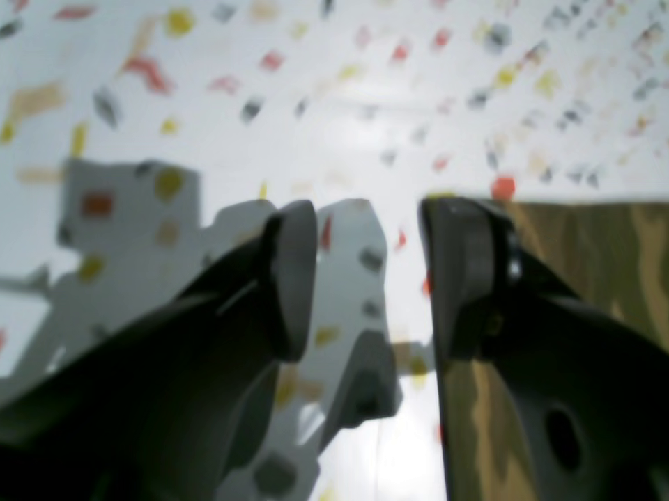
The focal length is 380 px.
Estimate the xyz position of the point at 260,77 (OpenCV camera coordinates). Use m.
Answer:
(-0.034, -0.083, 0.188)

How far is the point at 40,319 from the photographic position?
0.516ft

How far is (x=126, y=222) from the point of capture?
0.553 ft

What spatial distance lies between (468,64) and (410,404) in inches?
7.03

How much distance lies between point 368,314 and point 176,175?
10.3cm

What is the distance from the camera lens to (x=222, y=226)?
17.1 centimetres

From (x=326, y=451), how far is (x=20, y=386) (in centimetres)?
11.4

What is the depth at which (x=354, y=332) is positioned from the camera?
16.5 centimetres

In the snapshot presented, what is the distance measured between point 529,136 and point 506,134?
1.4 cm

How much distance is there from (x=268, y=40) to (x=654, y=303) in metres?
0.24

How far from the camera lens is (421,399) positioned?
160 millimetres

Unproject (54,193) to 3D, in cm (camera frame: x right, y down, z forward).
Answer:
(-11.2, -2.3, 16.9)

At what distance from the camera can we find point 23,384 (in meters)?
0.15

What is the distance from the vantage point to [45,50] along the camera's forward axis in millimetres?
183

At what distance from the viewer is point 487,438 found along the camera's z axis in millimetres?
158

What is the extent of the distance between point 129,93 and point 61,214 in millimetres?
60

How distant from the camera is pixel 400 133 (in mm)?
188

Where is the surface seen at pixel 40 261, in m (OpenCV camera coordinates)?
(-0.113, 0.004, 0.162)
